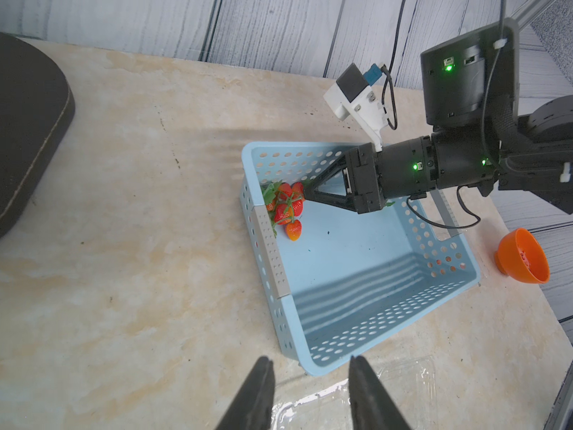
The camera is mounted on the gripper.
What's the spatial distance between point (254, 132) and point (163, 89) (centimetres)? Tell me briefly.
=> The estimated distance from point (163, 89) to point (254, 132) is 12.2 cm.
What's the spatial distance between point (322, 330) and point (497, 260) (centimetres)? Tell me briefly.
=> The estimated distance from point (497, 260) to point (322, 330) is 45.4 cm.
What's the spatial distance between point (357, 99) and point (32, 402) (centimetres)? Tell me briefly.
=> The estimated distance from point (32, 402) to point (357, 99) is 35.4 cm.
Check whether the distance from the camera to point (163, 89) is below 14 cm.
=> no
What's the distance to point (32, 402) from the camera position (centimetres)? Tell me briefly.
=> Point (32, 402) lies at roughly 18.1 cm from the camera.
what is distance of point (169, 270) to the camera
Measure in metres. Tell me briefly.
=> From the lens, point (169, 270) is about 0.247 m away.
